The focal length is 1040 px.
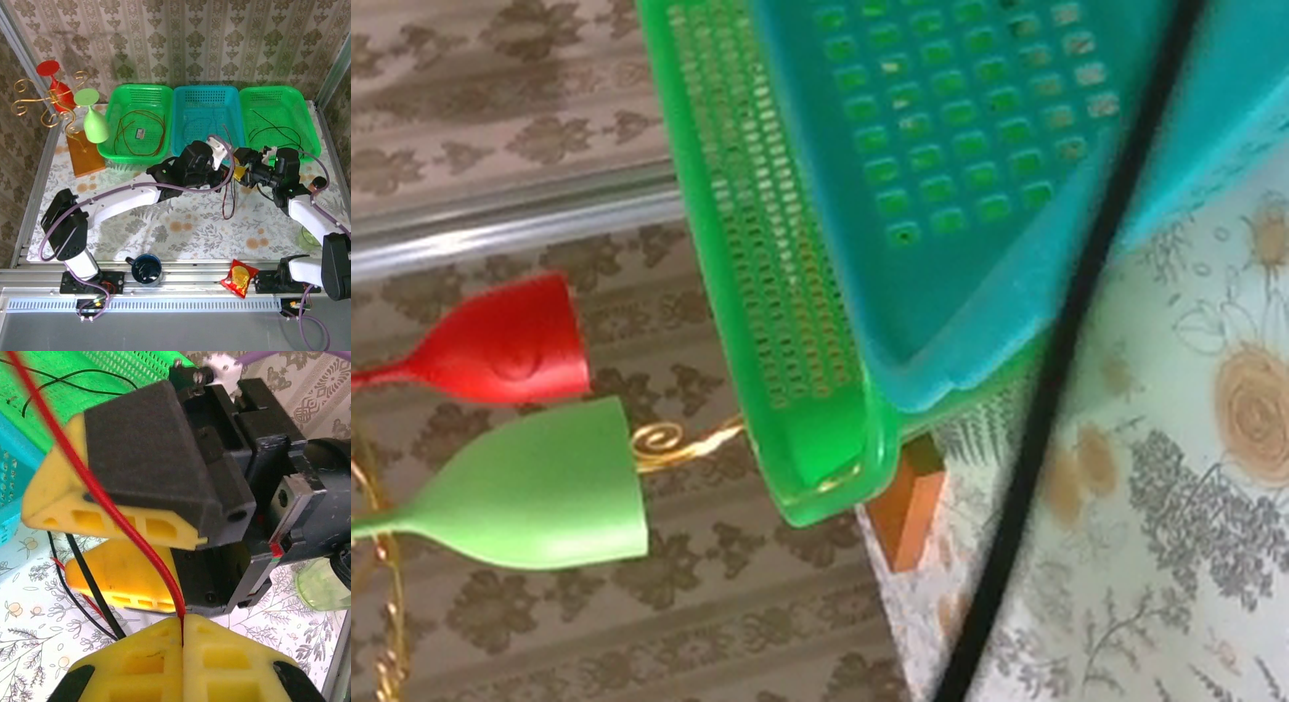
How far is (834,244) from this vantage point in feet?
1.01

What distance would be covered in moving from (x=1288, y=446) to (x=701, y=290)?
67.1 centimetres

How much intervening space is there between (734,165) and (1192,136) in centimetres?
47.6

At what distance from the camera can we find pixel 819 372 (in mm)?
574

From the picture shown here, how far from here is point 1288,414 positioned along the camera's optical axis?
0.29 metres

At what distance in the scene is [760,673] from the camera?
2.686 ft

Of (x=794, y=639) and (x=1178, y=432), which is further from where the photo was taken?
(x=794, y=639)

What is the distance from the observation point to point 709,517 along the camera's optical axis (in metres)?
0.85

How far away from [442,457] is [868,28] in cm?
63.2

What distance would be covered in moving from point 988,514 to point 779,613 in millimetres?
355

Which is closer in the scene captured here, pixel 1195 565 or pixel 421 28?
pixel 1195 565

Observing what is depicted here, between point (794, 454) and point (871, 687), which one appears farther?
point (871, 687)

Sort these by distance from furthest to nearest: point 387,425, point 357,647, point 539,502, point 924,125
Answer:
point 387,425, point 357,647, point 539,502, point 924,125

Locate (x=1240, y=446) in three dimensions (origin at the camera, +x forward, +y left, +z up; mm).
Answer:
(317, -128, -29)

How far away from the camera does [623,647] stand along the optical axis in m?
0.81

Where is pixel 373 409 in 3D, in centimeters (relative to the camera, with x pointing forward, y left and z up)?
(83.6, 36.7, -4.8)

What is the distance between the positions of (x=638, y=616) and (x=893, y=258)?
0.59 m

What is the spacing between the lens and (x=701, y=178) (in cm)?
59.6

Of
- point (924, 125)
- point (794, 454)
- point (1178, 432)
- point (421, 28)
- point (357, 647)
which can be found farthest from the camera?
point (357, 647)

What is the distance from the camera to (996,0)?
0.32 meters

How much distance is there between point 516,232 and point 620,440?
43.9cm

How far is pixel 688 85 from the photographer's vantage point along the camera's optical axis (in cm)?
60.7

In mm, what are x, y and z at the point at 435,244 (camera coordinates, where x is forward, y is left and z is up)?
(863, 323, 88)
